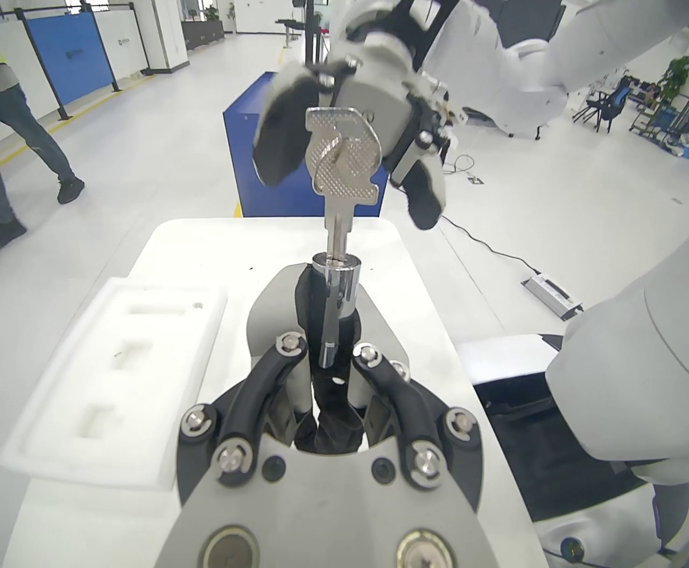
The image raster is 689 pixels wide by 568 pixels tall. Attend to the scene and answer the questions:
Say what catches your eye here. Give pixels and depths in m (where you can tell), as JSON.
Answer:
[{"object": "thin metal ring", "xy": [320, 171]}, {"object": "chrome-plated cylindrical lock", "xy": [337, 293], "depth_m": 0.099}, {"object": "flat silver metal key", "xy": [343, 160], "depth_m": 0.085}]

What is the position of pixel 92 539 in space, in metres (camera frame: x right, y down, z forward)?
(-0.255, 0.270, 0.237)

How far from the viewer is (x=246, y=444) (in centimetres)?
6.1

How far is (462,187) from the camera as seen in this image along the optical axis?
223.7 centimetres

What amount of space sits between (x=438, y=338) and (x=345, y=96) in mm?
400

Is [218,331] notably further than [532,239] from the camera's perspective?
No

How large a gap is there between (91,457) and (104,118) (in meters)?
4.335

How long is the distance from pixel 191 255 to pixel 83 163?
2.631m

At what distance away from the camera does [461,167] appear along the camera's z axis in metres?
2.538

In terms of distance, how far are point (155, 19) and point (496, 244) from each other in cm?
654.8

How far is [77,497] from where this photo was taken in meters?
0.261

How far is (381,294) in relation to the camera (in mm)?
511

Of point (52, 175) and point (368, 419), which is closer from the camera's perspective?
point (368, 419)

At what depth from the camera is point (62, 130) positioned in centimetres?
265.5

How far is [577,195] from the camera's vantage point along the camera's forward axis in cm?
234.5

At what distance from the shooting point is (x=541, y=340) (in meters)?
0.784

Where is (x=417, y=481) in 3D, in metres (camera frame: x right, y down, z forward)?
(0.019, 0.041, 0.053)

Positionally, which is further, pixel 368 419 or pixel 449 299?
pixel 449 299
